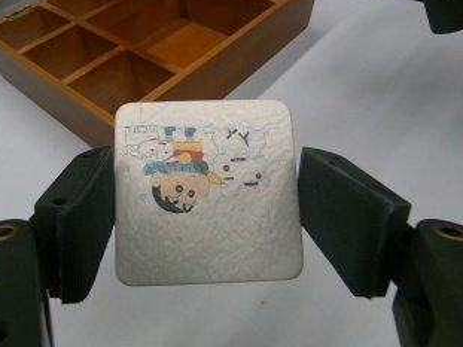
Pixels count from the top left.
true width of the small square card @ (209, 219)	0.05 m.
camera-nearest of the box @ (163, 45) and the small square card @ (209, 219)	The small square card.
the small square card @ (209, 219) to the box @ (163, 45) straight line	0.28 m.
